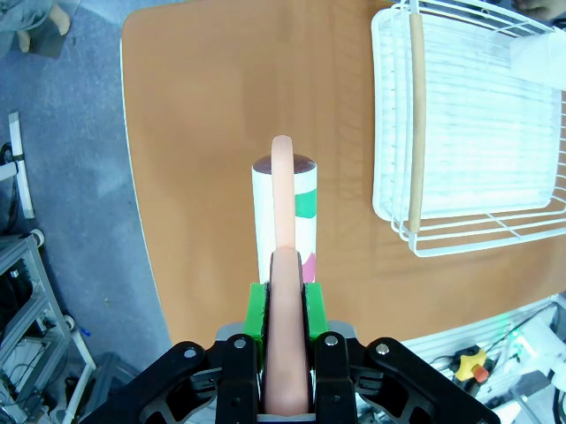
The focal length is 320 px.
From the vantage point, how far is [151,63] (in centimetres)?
37.1

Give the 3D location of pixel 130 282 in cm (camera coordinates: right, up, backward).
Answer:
(-71.7, -30.8, -137.6)

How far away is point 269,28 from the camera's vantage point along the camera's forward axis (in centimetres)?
37.3

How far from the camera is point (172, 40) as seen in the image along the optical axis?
0.364m

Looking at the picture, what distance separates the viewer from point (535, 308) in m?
0.724

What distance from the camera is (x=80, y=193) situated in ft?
3.983

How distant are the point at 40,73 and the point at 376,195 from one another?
145.5 cm

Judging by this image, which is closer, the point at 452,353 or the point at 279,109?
the point at 279,109

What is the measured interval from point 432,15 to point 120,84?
1151mm

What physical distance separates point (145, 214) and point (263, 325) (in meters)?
0.382

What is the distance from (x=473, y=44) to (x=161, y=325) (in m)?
1.633

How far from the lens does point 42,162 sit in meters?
1.149

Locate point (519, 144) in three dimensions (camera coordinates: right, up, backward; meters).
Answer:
(0.432, 0.132, -0.462)

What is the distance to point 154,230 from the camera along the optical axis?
44.8 centimetres

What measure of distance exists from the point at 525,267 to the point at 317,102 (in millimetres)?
573

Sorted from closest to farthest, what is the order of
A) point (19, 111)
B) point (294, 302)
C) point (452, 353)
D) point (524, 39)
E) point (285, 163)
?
point (294, 302)
point (285, 163)
point (524, 39)
point (452, 353)
point (19, 111)

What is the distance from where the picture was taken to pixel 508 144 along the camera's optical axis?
1.509ft

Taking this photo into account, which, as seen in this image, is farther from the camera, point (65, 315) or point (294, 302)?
point (65, 315)

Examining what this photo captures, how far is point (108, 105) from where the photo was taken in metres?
1.116

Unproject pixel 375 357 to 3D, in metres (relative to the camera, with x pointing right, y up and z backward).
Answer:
(0.029, -0.044, -0.091)

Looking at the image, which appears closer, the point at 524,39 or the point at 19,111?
the point at 524,39

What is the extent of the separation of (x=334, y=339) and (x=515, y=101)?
0.574 m

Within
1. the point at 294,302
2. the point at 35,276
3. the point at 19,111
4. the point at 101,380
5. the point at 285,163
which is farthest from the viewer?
the point at 101,380
